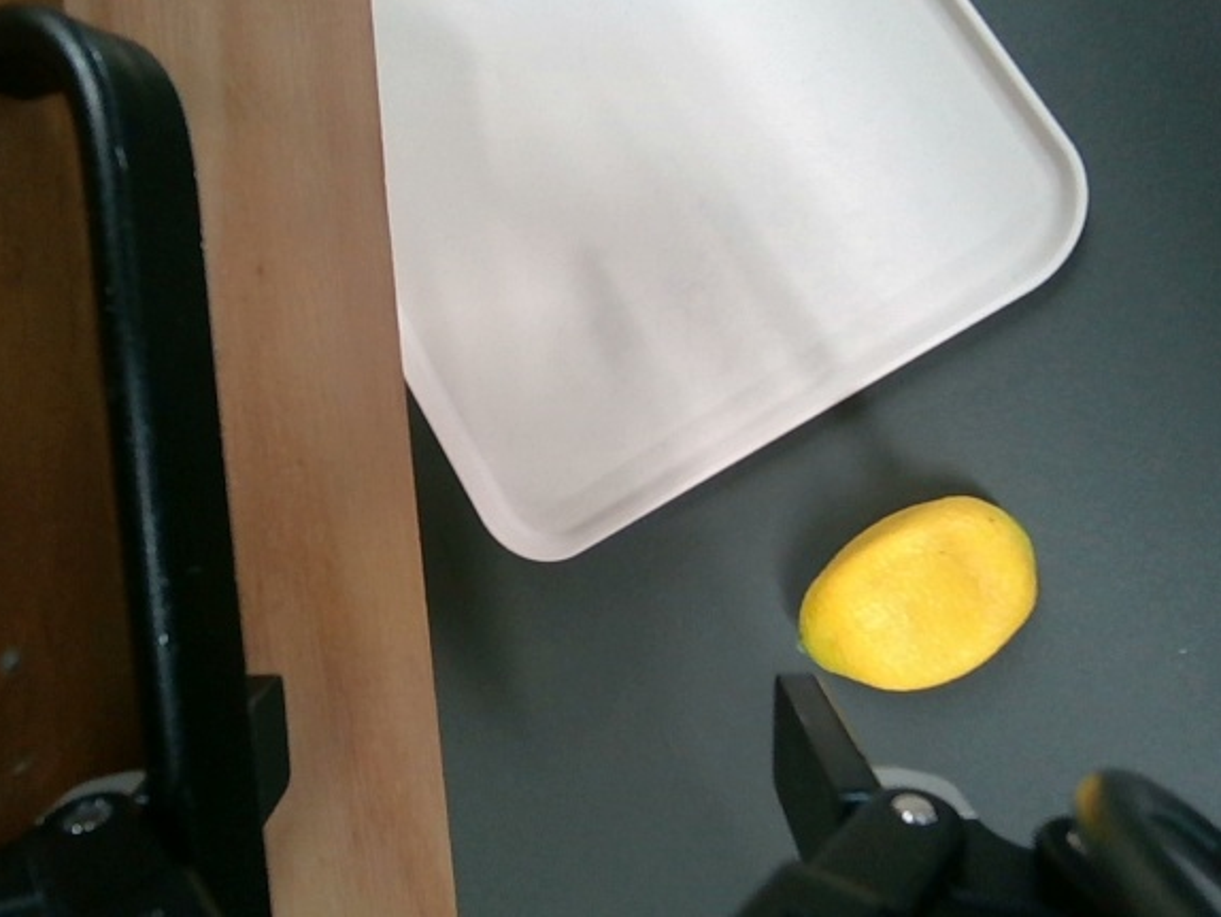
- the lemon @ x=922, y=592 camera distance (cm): 27.3
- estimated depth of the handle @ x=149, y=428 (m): 0.102
